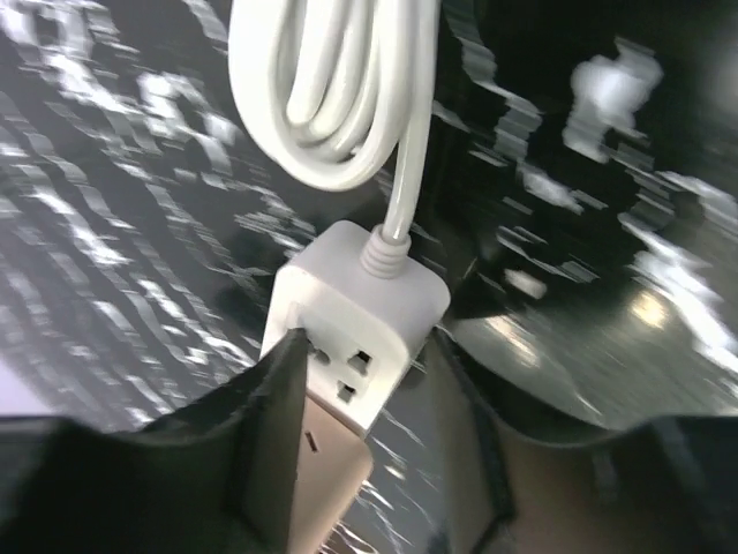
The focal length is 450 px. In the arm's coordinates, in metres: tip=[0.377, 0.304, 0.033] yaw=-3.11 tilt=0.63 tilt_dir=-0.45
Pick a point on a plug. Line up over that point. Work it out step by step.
Plug: pixel (367, 322)
Where the gripper would land: (368, 340)
Gap right in the picture ≈ 0.010 m
Gap up in the picture ≈ 0.021 m
Picture right, in the arm's axes = (cos(yaw), sin(yaw)) = (cos(-3.11), sin(-3.11)) = (-1.000, -0.032)
Picture up, in the arm's axes = (-sin(yaw), cos(yaw)) = (0.032, -1.000)
Move = gap right × picture right + gap up × picture up = 0.010 × (-1.000, -0.032) + 0.021 × (0.032, -1.000) = (-0.009, -0.021) m
Target = tip + move = (0.377, 0.304) + (-0.009, -0.021) = (0.368, 0.283) m
Distance to move = √((-0.009)² + (-0.021)²) = 0.023 m
Already lined up (within 0.02 m)? 0.023 ≥ 0.02, so no
